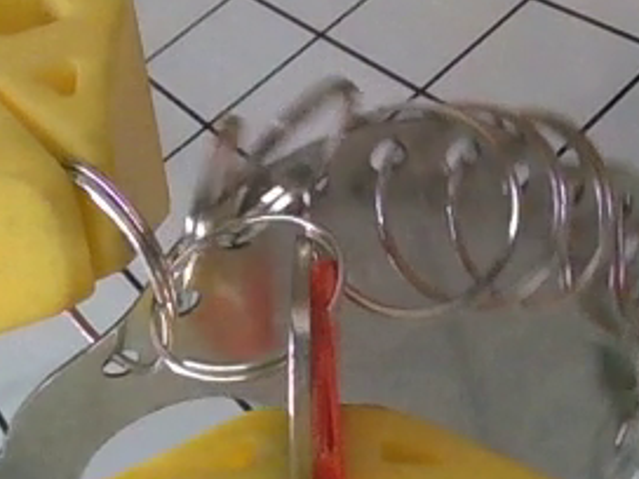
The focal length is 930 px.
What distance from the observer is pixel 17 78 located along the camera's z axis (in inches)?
3.65

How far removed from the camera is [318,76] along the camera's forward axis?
598mm

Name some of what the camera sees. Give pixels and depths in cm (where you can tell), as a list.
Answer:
- keyring [515,205]
- key [320,405]: 8.1 cm

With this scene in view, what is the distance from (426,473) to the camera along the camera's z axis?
0.079m

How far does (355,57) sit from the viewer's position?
1.961 feet

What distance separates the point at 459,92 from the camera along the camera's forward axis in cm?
54.8

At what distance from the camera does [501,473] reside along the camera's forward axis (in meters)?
0.079

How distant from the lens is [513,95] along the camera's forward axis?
1.750ft

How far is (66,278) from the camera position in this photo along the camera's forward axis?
0.295 ft
